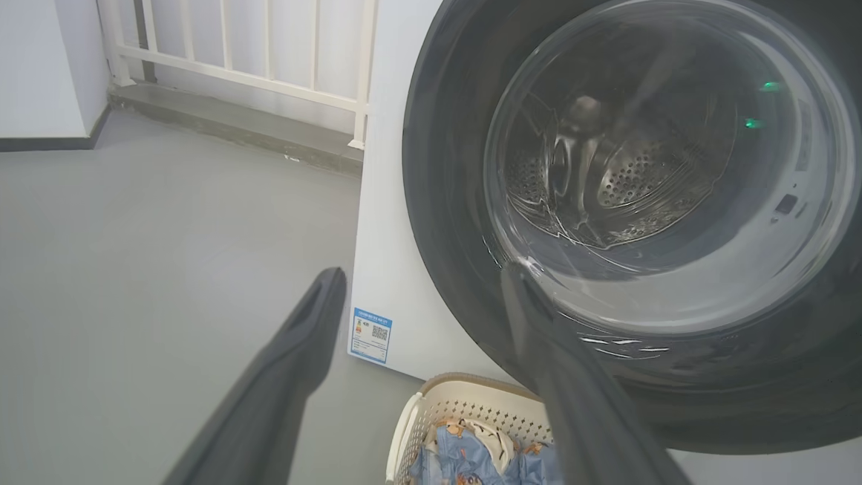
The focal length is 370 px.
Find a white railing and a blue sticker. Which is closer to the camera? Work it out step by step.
White railing: pixel (268, 26), depth ≈ 128.4 cm
Blue sticker: pixel (369, 335), depth ≈ 62.1 cm
Depths: 62.1 < 128.4
Closer: blue sticker
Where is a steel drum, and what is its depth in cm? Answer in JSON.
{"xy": [627, 172], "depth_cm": 44.4}
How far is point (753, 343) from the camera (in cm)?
41.1
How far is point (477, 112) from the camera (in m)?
0.412
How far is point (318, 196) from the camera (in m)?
1.221
